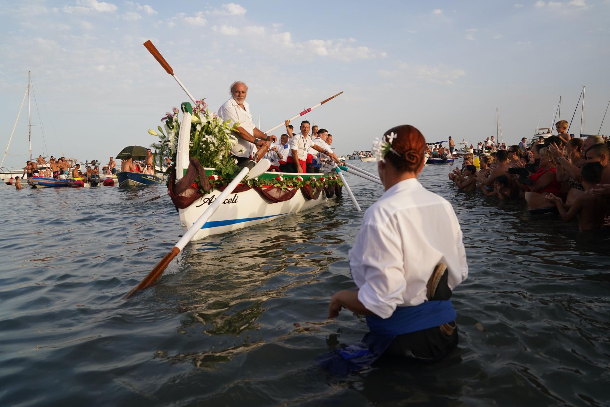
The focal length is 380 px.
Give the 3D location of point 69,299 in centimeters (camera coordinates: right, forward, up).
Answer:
(-274, 442, -112)

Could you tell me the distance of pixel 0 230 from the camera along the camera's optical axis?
9.62 metres

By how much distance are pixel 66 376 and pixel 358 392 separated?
83.3 inches

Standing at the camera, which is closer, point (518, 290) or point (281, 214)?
point (518, 290)

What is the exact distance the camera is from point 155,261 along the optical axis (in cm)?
596

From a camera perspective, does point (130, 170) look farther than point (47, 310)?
Yes

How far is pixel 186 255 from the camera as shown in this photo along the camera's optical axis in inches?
241

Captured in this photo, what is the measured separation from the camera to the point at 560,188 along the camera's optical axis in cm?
814

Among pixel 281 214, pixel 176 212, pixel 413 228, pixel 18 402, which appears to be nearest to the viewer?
pixel 413 228

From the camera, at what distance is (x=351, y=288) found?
4.46 m

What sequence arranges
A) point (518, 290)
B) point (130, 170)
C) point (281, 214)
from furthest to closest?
point (130, 170), point (281, 214), point (518, 290)

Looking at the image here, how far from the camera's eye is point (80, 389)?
8.54ft

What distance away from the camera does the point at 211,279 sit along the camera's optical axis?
4.81m

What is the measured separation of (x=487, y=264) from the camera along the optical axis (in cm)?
504

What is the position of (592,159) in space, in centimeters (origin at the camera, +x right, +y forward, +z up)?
(447, 603, 68)

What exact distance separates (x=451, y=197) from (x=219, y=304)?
1099 centimetres

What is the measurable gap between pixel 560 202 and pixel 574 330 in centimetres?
493

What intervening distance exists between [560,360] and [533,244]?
3.71 m

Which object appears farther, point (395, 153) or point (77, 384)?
point (77, 384)

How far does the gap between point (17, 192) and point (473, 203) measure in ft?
86.4

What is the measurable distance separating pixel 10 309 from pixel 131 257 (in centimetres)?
215

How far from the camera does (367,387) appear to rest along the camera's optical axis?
241 cm

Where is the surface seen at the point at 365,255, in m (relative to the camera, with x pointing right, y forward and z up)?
(0.32, 2.03, -0.27)
